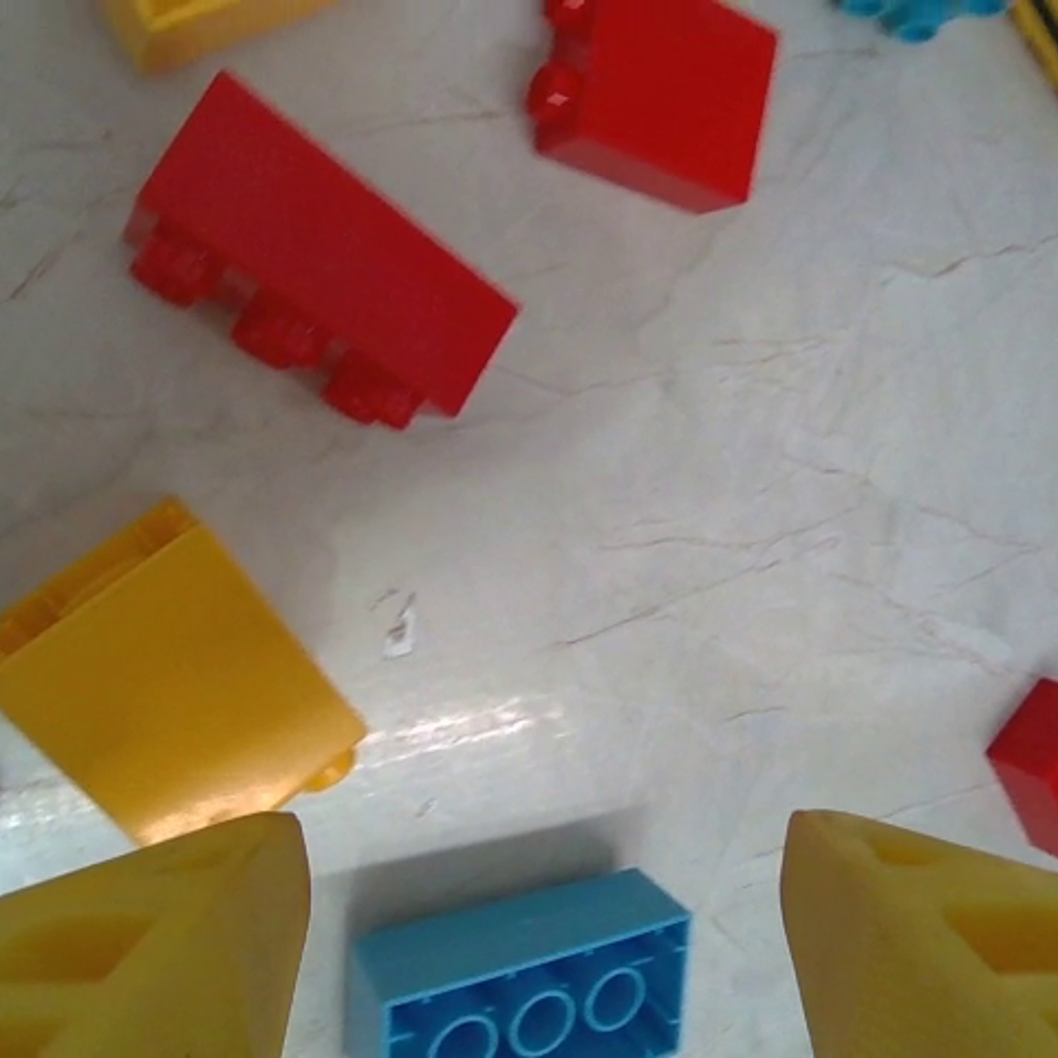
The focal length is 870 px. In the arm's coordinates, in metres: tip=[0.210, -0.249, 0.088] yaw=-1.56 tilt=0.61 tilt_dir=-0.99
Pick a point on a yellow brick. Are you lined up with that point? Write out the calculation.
Yellow brick: at (164, 695)
Spot straight below the gripper: (337, 686)
Gap right in the image ≈ -0.032 m
Gap up in the image ≈ 0.012 m
Image right, in the arm's axes = (cos(yaw), sin(yaw)) = (cos(-1.56), sin(-1.56)) = (0.011, -1.000)
Image up, in the arm's axes = (-sin(yaw), cos(yaw)) = (1.000, 0.011)
Move = gap right × image right + gap up × image up = -0.032 × (0.011, -1.000) + 0.012 × (1.000, 0.011) = (0.012, 0.032) m
Goal = tip + move = (0.210, -0.249) + (0.012, 0.032) = (0.222, -0.217) m
Distance to move = √(0.012² + 0.032²) = 0.034 m
Lined up (within 0.02 m)? 0.034 ≥ 0.02, so no
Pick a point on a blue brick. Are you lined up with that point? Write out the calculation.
Blue brick: at (516, 970)
Spot straight below the gripper: (337, 686)
Gap right in the image ≈ 0.022 m
Gap up in the image ≈ -0.050 m
Image right, in the arm's axes = (cos(yaw), sin(yaw)) = (cos(-1.56), sin(-1.56)) = (0.011, -1.000)
Image up, in the arm's axes = (-sin(yaw), cos(yaw)) = (1.000, 0.011)
Move = gap right × image right + gap up × image up = 0.022 × (0.011, -1.000) + (-0.050) × (1.000, 0.011) = (-0.050, -0.023) m
Goal = tip + move = (0.210, -0.249) + (-0.050, -0.023) = (0.160, -0.272) m
Distance to move = √((-0.050)² + (-0.023)²) = 0.055 m
Lined up (within 0.02 m)? 0.055 ≥ 0.02, so no
